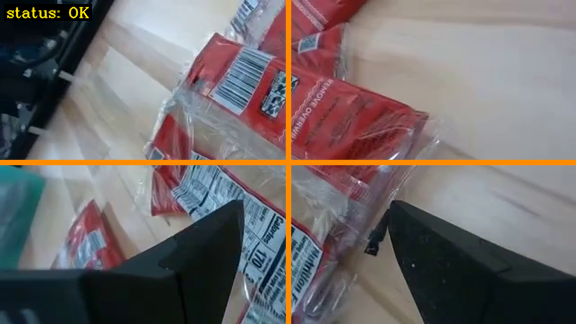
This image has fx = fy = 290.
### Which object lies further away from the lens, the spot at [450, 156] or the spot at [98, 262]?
the spot at [98, 262]

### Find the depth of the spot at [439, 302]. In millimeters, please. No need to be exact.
around 76 millimeters

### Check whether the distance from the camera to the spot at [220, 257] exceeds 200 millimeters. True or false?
false

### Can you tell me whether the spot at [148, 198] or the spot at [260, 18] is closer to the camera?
the spot at [260, 18]

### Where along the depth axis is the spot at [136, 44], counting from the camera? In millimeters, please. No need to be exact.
around 401 millimeters

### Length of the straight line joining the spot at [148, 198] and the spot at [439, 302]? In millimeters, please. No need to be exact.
around 242 millimeters

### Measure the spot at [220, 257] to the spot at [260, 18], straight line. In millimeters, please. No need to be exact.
around 190 millimeters

